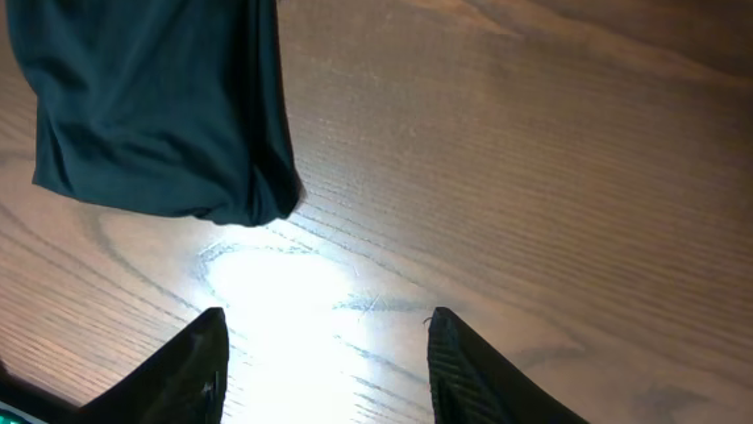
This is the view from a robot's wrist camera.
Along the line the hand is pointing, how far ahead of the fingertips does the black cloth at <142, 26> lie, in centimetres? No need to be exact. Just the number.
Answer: 26
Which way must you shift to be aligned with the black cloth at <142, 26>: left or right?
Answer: left
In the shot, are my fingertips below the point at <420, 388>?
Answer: no
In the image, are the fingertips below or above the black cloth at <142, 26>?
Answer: below
